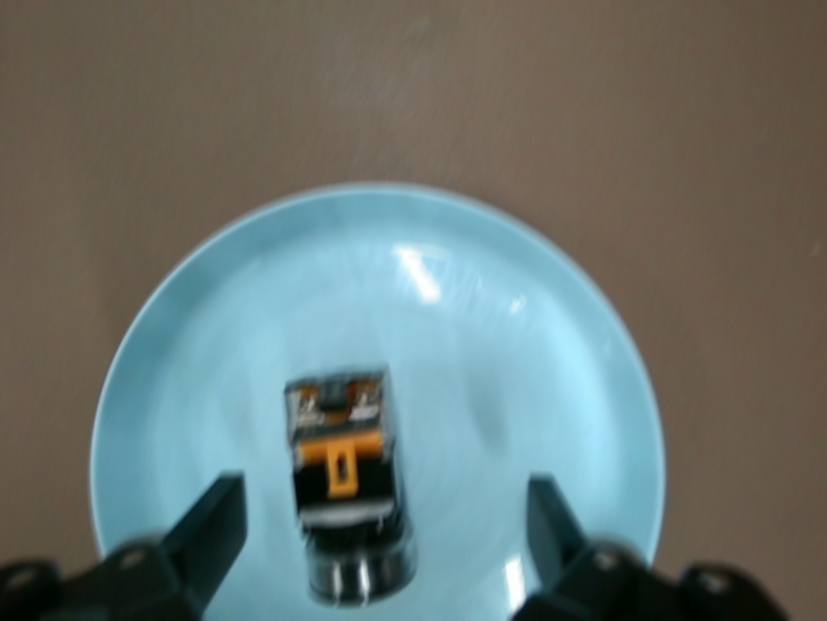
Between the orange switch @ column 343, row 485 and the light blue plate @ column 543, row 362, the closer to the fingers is the orange switch.
